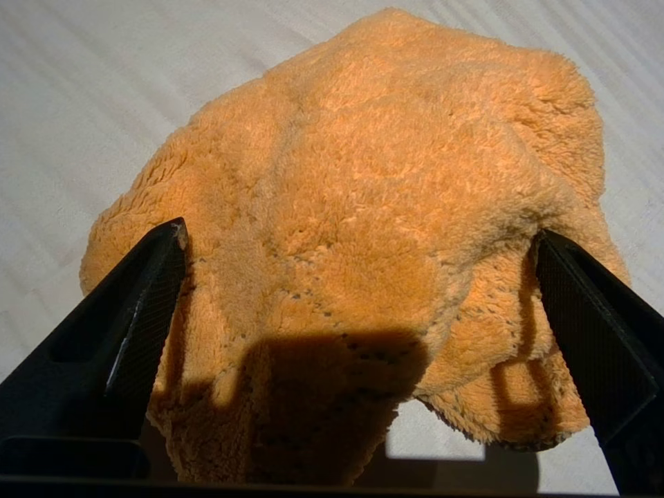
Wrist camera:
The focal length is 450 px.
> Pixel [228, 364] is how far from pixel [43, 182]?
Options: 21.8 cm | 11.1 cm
11.1 cm
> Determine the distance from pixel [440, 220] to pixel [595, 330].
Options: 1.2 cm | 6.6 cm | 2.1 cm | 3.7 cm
3.7 cm
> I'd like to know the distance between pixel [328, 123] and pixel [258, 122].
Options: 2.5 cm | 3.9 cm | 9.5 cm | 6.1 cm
2.5 cm
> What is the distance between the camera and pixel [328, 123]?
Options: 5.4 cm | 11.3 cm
11.3 cm
